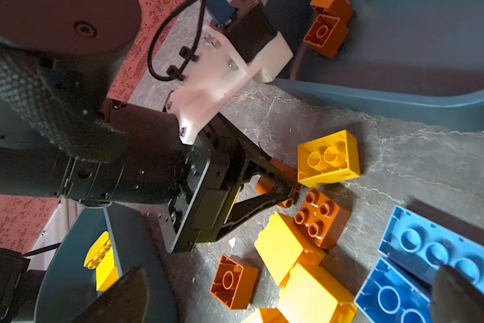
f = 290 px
**If paper is unrolled rightward across the image from beyond both, which of the yellow brick at (285, 248) or the blue brick at (418, 244) vanishes under it second?**
The blue brick.

**Which side of the blue brick at (418, 244), left or right in the image, would need padding to protect it from a sideways knock against the yellow brick at (285, 248)?**
Left.

